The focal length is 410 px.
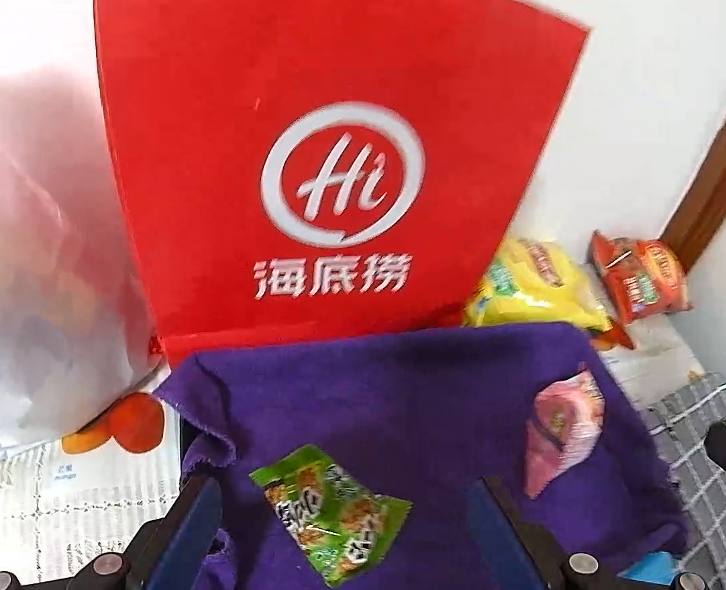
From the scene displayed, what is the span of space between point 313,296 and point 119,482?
0.176m

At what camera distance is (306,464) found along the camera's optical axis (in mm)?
193

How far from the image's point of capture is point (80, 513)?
187 mm

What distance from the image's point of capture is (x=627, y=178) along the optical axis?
0.428 meters

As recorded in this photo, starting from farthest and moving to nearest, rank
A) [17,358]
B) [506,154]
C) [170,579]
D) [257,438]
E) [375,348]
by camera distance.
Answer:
1. [375,348]
2. [257,438]
3. [506,154]
4. [17,358]
5. [170,579]

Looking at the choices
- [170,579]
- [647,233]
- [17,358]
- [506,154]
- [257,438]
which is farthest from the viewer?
[647,233]

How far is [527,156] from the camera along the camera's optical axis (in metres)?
0.219

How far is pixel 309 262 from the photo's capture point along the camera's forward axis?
239 millimetres

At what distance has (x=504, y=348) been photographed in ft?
1.061

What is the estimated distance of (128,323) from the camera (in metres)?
0.249

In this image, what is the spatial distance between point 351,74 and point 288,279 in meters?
0.124

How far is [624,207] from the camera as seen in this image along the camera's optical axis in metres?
0.463

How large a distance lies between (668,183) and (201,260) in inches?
23.22

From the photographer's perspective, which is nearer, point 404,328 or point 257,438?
point 257,438

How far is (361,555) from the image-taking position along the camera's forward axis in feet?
0.589

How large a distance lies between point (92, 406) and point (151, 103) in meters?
0.197

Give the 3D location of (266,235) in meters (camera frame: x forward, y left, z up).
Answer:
(0.218, 0.051, 0.033)

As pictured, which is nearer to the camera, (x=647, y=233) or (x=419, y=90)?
(x=419, y=90)

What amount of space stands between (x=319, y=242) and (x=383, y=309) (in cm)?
7.3

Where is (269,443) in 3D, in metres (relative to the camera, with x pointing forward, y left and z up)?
(0.248, 0.060, -0.094)

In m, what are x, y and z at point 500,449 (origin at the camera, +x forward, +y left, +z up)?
(0.270, -0.101, -0.107)

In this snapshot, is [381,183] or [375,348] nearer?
[381,183]

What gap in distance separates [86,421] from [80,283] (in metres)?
0.100
